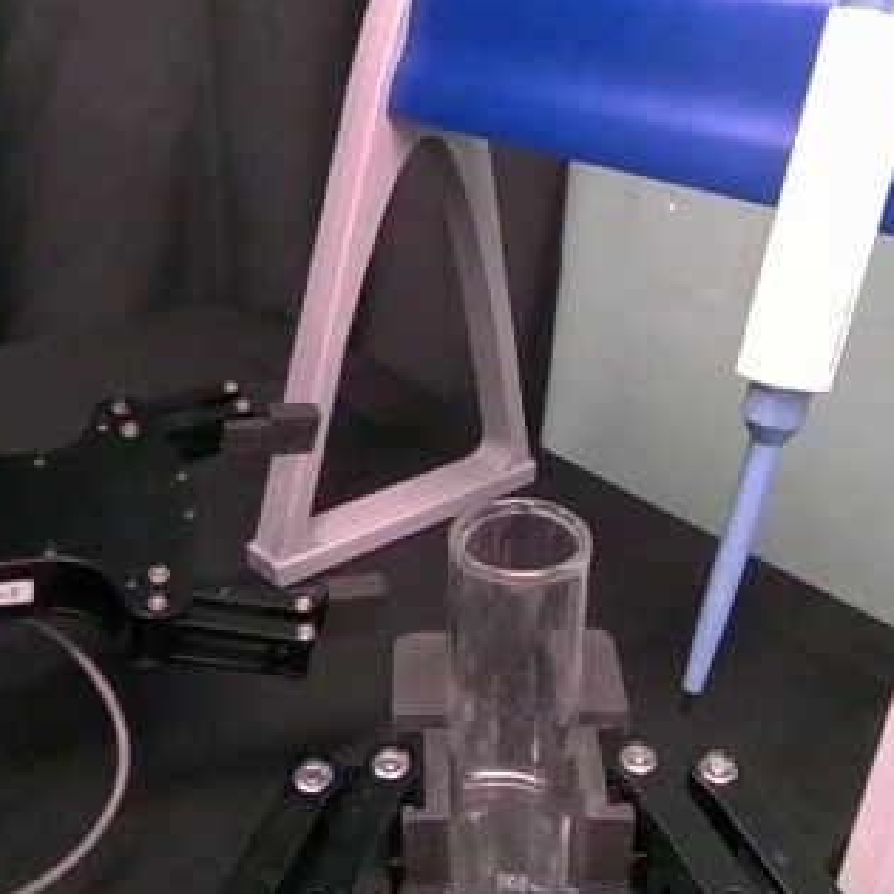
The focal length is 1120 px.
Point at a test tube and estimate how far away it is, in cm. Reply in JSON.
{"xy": [517, 546], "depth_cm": 14.3}
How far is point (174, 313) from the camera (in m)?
0.850
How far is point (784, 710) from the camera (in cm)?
44.7
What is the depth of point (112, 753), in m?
0.409
